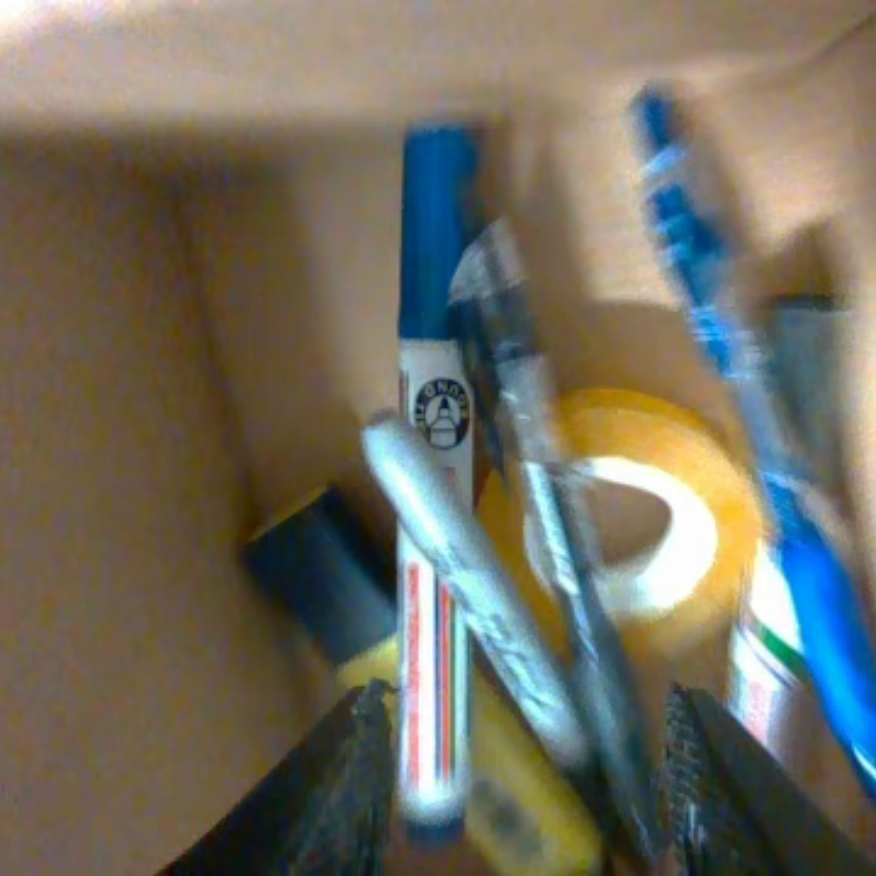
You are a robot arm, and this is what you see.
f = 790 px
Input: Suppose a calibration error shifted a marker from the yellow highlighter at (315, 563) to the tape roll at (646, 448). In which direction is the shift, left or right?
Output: right
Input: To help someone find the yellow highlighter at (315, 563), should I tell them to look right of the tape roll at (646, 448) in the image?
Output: no
